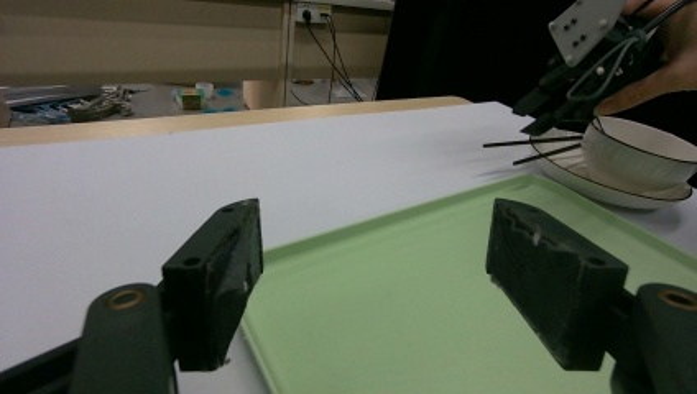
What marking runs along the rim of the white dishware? A thin dark line runs along its rim.
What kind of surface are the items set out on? A white tabletop with a wooden edge
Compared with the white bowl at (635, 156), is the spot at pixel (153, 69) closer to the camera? No
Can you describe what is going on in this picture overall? Two dark gripper jaws in the foreground face a light green tray on a white tabletop. At the upper right, another dark mechanical gripper with a person's hand on it is above white dishes, with a pair of dark sticks resting there. Behind the table are a beige wall, a power outlet with cables and some clutter.
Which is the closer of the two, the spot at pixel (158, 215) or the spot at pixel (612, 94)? The spot at pixel (158, 215)
